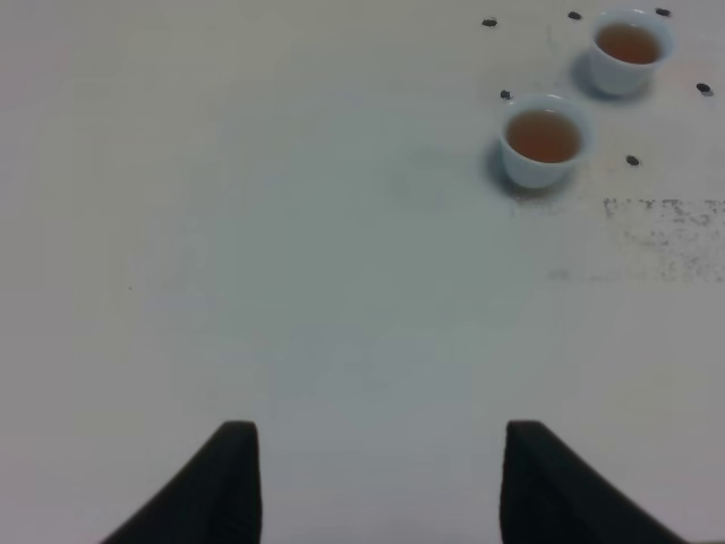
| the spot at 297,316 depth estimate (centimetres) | 34.4 |
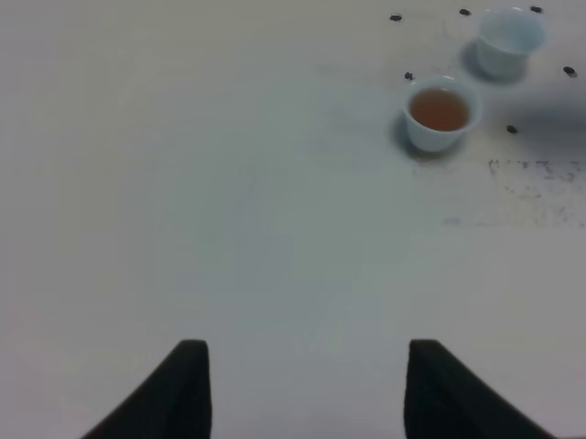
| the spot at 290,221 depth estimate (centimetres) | 36.0 |
